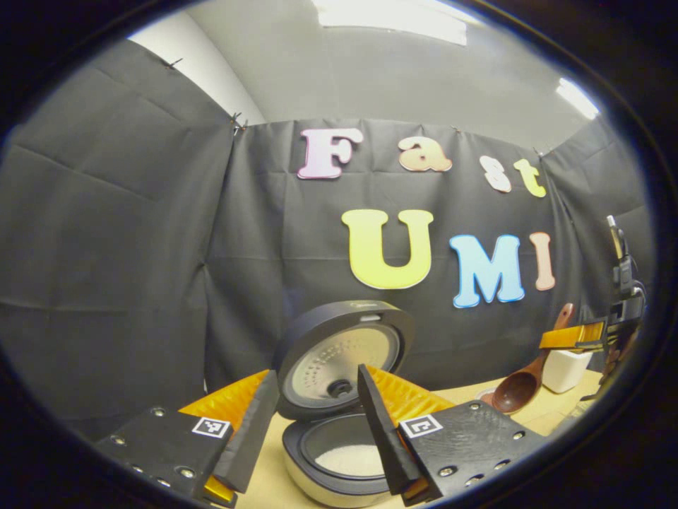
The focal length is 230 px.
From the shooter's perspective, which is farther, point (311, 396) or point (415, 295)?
point (415, 295)

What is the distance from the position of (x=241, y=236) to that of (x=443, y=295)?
32.78 inches

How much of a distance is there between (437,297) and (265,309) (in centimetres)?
65.0

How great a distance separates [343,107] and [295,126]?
5.442 ft

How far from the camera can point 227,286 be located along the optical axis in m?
0.781

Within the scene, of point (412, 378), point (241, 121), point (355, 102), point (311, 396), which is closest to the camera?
point (311, 396)

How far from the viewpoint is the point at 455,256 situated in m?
0.828

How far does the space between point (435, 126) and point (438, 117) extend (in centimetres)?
156.2

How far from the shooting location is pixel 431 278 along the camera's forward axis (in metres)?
0.811

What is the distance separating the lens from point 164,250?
59.2 cm

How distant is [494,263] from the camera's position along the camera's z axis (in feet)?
2.656

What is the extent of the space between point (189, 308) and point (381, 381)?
0.797m

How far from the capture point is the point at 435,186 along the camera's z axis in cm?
90.5

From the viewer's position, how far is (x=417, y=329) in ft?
2.519

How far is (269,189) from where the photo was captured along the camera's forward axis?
0.904 metres

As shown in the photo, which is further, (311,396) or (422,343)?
(422,343)

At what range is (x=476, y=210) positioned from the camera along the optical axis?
2.863 feet

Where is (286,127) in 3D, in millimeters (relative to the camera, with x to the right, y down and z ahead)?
(-264, -784, 1019)

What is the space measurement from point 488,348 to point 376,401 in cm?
96.5

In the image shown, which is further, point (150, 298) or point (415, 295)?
point (415, 295)

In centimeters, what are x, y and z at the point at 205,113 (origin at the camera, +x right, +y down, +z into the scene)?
(-63.3, -80.6, 75.5)

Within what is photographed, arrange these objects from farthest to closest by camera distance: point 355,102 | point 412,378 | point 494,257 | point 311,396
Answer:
point 355,102, point 494,257, point 412,378, point 311,396

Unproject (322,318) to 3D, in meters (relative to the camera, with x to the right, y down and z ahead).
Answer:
(-0.020, 0.090, 0.269)
